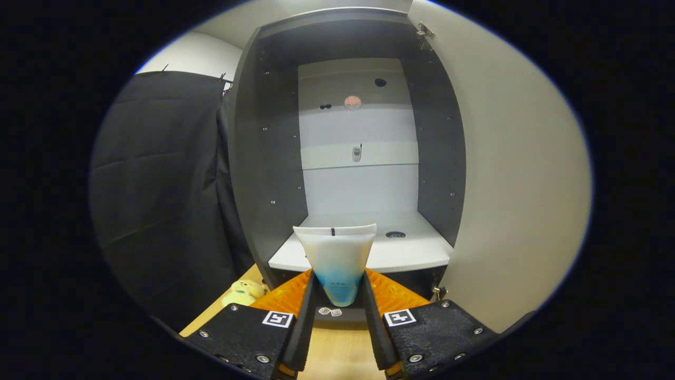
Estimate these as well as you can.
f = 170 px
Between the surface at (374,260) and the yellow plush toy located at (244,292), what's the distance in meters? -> 0.453
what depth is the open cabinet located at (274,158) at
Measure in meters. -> 0.327
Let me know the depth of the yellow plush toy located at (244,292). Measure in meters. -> 0.407
